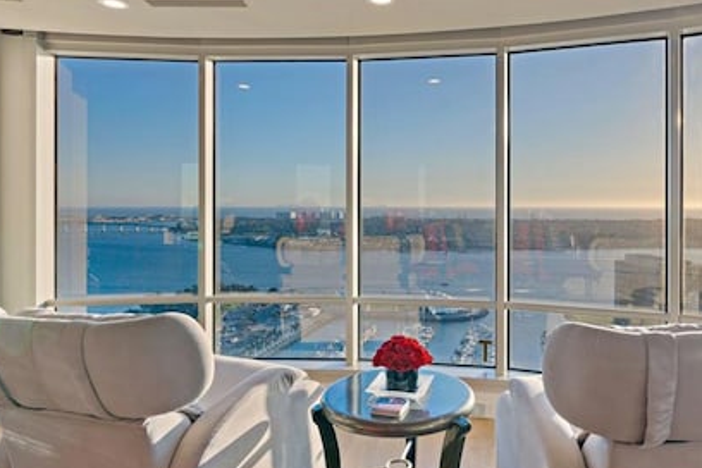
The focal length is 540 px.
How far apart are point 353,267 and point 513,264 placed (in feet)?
3.98

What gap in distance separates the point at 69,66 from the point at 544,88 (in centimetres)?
360

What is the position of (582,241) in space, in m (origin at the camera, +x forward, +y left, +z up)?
(3.60, -1.63, -0.05)

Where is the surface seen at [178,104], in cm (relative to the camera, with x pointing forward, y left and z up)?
(437, 134, 103)

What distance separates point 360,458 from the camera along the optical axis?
328 cm

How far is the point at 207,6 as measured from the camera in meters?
3.21

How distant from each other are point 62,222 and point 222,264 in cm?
122

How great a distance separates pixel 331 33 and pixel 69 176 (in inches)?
91.7

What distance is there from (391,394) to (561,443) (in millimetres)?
808

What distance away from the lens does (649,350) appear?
150 centimetres

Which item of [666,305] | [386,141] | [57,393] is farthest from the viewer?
[386,141]

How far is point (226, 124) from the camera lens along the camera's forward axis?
14.4 ft

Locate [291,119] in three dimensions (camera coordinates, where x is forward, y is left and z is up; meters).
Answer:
(4.29, 0.45, 0.91)

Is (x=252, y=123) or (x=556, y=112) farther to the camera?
(x=252, y=123)

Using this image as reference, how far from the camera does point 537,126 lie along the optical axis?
146 inches

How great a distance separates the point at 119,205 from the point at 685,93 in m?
4.20

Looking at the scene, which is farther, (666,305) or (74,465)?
(666,305)

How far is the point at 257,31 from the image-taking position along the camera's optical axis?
3.68 metres

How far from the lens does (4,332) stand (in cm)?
213

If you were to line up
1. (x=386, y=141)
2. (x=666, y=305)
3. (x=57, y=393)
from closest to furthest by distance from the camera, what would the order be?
(x=57, y=393), (x=666, y=305), (x=386, y=141)

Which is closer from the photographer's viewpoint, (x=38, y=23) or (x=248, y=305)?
(x=38, y=23)

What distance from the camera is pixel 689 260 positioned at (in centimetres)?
326

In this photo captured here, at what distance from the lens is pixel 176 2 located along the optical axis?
3177mm
